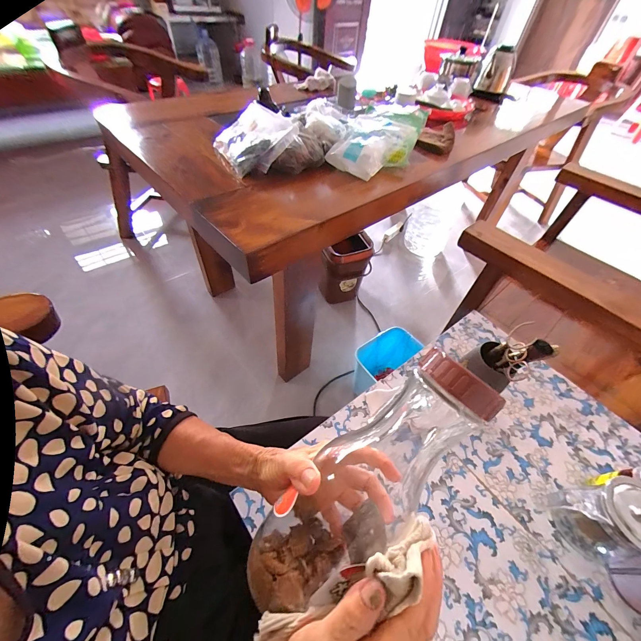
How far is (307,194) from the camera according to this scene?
2.167ft

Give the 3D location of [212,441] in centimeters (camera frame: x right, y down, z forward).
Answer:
(-11.9, 13.4, 32.5)

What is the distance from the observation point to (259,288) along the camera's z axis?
1.35 meters

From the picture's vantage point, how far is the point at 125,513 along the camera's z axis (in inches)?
10.27

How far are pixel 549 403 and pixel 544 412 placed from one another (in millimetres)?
25

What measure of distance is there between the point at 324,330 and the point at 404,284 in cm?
69.0

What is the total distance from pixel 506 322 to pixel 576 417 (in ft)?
1.29

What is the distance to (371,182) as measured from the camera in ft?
2.14

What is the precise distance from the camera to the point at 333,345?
1309 mm

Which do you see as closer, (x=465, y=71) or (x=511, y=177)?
(x=465, y=71)

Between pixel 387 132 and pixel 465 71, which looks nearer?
pixel 387 132

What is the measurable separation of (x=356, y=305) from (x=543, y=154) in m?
1.66

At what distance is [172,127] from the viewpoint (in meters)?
0.74

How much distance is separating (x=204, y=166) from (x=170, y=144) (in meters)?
0.14

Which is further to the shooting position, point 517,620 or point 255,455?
point 517,620

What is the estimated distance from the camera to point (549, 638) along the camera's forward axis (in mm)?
335

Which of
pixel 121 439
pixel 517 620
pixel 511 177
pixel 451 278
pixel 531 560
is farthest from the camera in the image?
pixel 451 278

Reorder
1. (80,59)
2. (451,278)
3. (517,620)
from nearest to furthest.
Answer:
(517,620), (80,59), (451,278)

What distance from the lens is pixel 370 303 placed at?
140.9 centimetres

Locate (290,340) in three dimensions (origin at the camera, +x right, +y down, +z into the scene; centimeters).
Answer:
(-10.0, 6.8, 99.9)

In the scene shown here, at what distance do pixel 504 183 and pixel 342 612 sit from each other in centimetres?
177.8

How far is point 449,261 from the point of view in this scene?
5.598ft

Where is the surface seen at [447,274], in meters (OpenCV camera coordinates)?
(0.746, -0.273, 1.738)
